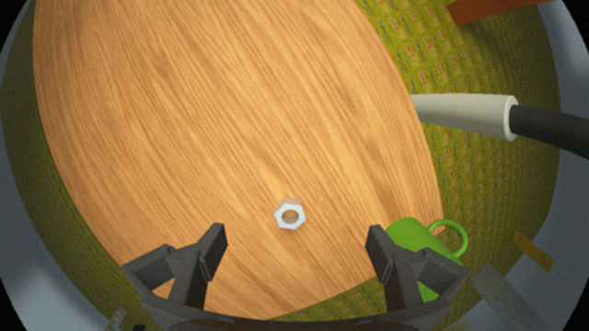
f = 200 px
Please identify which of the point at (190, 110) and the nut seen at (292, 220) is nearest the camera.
That would be the point at (190, 110).
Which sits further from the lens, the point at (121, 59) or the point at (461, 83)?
The point at (461, 83) is farther.
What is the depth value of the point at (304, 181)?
I'd say 224 mm.
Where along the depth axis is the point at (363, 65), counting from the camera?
190 mm, roughly.
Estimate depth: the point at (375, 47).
The point at (375, 47) sits about 184 mm away.
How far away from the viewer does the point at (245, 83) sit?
Close to 190 mm.
